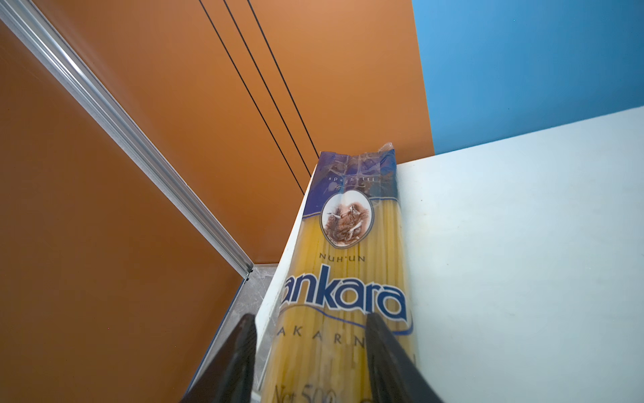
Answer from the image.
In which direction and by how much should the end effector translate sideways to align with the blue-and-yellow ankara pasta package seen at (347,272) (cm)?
right 1.8 cm

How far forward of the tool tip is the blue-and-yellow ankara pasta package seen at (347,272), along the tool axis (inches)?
1.4 in

